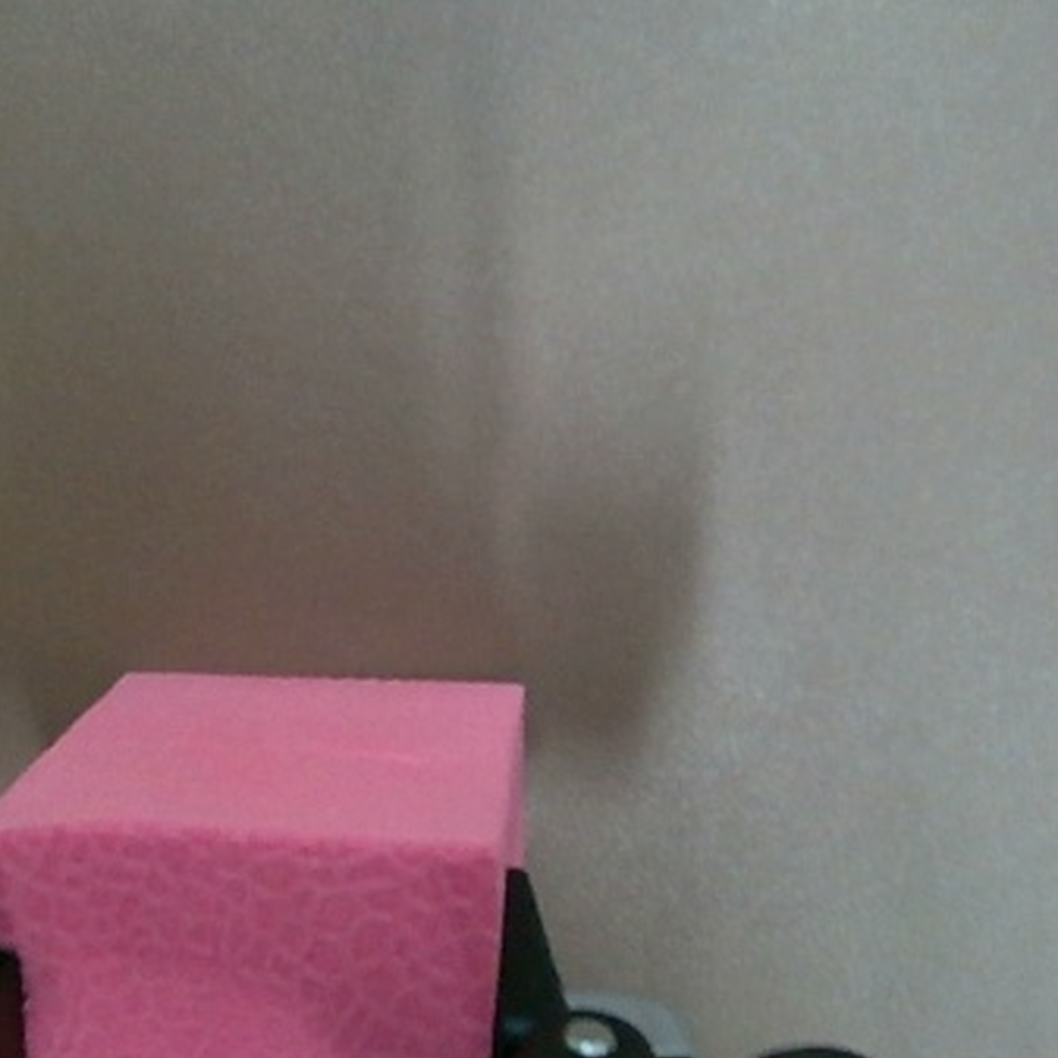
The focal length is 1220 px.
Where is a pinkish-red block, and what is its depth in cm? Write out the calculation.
Location: (240, 880)
Opposite edges: (23, 962), (494, 962)
Apparent size = 494 - 23 = 471 px
Real size ≈ 5.1 cm
Depth = focal length × real size / apparent size = 1220 × 5.1 / 471 = 13.2 cm
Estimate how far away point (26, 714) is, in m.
0.186
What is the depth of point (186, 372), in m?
0.174
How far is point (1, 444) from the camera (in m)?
0.179
